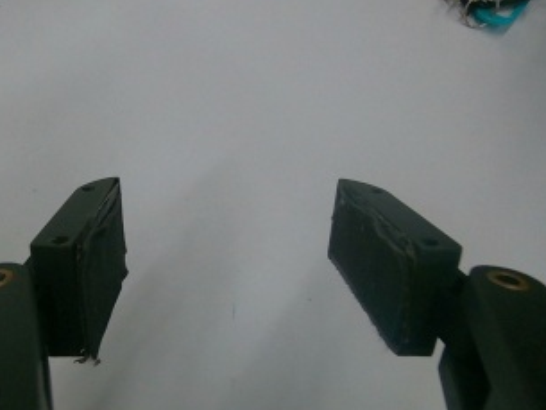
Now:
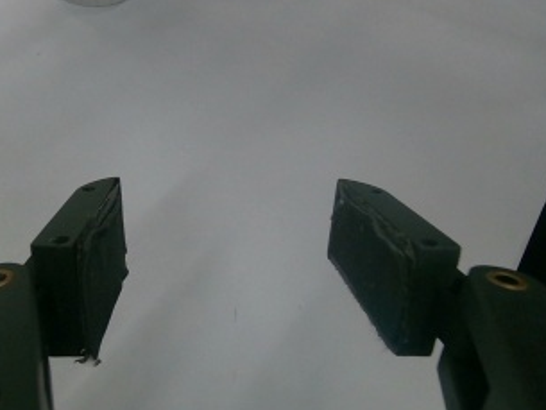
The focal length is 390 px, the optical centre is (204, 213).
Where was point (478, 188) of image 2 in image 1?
[522, 149]
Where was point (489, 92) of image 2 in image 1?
[538, 30]
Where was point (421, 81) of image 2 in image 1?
[455, 21]
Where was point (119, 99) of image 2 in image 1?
[94, 58]
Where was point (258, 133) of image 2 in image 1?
[260, 92]
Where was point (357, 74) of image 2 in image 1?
[377, 16]
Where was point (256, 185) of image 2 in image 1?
[258, 155]
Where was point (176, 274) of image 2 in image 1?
[164, 265]
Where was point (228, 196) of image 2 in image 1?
[224, 169]
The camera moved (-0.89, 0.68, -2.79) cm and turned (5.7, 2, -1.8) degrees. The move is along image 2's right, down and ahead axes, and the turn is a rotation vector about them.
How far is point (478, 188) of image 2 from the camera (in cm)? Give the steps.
Same point in image 1: (522, 149)
Lens distortion: small
With the camera's turn undone = (522, 149) rotated by (-5.7, -2, 1.8) degrees = (498, 199)
Parallax in x = 498 - 478 = 20 px
Pixels from centre = 498 - 204 = 294 px
Depth = (focal length · move right - pixels from centre · move ahead) / parallax = (390 · (-0.89) - 294 · (-2.79)) / 20 = (-347.1 - (-820.26)) / 20 = 473.16 / 20 = 23.7 cm
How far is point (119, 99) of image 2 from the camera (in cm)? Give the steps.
Same point in image 1: (94, 58)
Lens distortion: small
With the camera's turn undone = (94, 58) rotated by (-5.7, -2, 1.8) degrees = (87, 97)
Parallax in x = 87 - 119 = -32 px
Pixels from centre = 87 - 204 = -117 px
Depth = (focal length · move right - pixels from centre · move ahead) / parallax = (390 · (-0.89) - (-117) · (-2.79)) / (-32) = (-347.1 - 326.43) / (-32) = -673.53 / (-32) = 21.0 cm
